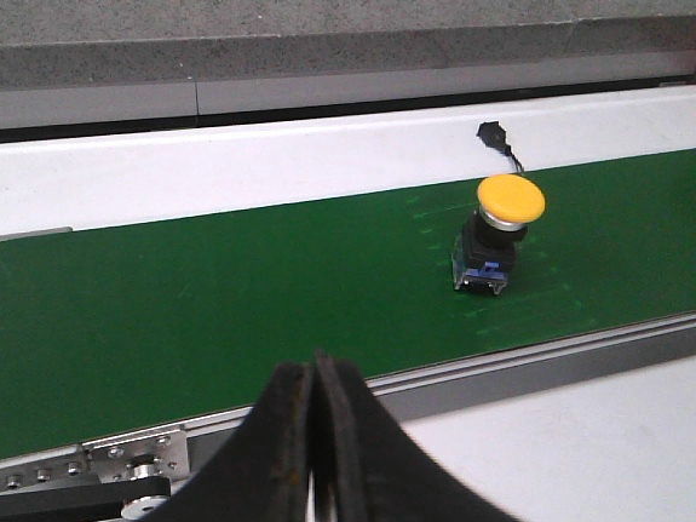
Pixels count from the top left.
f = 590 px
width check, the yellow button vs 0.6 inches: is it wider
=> Yes.
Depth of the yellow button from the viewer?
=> About 13.2 inches.
